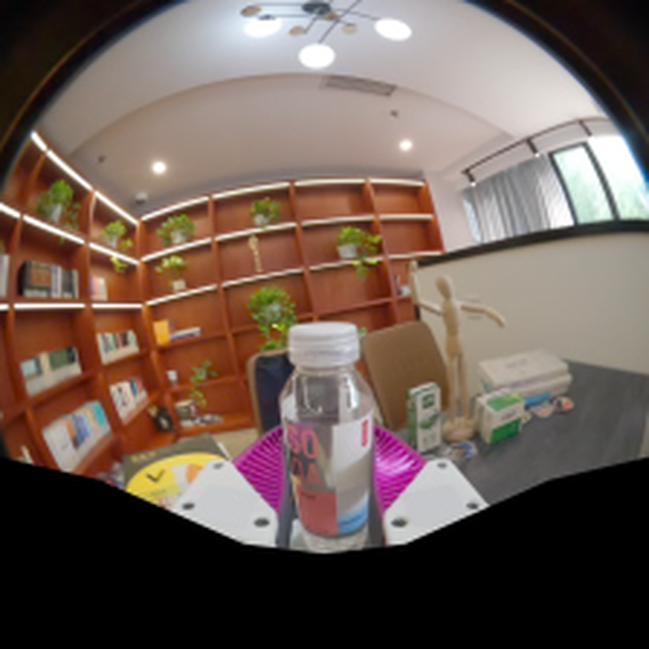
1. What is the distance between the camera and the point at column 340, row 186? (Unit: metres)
2.417 m.
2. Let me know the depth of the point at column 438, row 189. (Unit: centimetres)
244.5 cm.
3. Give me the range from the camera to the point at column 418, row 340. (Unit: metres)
1.118 m.
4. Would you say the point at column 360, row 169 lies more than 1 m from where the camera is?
Yes.
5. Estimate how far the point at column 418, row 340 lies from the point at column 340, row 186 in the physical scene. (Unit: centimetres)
202.5 cm.
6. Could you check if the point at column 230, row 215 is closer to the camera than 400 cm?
Yes.
